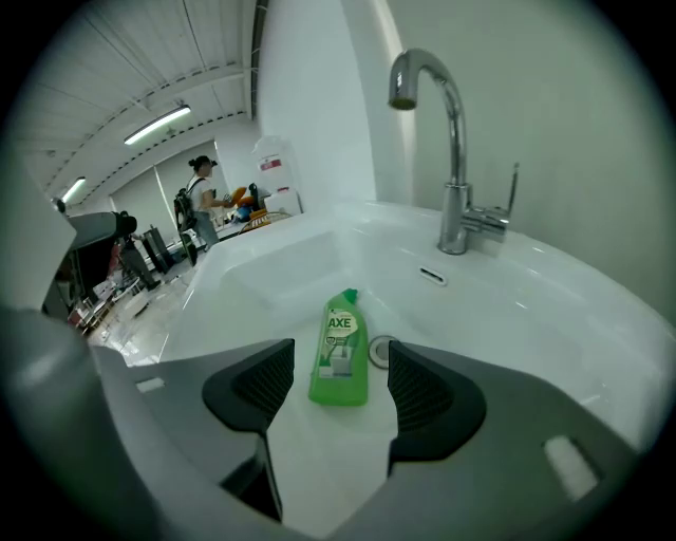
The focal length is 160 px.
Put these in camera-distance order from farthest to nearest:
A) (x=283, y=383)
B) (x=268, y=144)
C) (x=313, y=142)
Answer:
(x=268, y=144) > (x=313, y=142) > (x=283, y=383)

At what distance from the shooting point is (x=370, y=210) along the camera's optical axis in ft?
1.407

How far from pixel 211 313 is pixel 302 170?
1.007 m

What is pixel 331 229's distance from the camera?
0.445 m

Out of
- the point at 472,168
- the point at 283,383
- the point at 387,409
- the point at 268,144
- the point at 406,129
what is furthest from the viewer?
the point at 268,144

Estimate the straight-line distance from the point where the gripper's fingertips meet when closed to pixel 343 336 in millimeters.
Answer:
158

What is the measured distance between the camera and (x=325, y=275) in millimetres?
446

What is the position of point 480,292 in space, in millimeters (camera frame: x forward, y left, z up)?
(164, -181, -37)

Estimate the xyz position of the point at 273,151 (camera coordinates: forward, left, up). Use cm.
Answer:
(108.0, 53.4, 90.7)

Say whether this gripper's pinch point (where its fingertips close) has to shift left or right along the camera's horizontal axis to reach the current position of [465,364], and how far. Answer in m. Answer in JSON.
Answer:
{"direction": "right", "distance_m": 0.061}

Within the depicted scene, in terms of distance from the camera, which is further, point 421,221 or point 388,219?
point 388,219

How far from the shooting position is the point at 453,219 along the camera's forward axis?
0.201 metres

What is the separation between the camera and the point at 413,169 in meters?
0.429

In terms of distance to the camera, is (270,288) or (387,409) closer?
(387,409)

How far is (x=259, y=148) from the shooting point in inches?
41.29

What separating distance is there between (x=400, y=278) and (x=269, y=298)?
0.321 metres

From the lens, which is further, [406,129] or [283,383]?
[406,129]

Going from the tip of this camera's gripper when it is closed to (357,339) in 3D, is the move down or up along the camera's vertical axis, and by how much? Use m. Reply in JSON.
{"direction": "down", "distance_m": 0.071}

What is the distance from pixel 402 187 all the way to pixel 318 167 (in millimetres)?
465

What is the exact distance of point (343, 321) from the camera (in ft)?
0.905

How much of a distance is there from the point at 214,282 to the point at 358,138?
0.522 meters

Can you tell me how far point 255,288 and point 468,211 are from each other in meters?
0.460

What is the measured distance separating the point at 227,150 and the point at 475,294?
14.806ft

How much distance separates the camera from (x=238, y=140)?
268.1 centimetres

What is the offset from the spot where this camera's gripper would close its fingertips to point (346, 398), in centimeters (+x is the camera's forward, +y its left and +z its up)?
(6.3, -1.7, -12.1)

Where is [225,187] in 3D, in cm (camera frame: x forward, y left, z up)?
(308.7, 268.0, 180.0)

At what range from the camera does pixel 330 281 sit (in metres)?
0.428
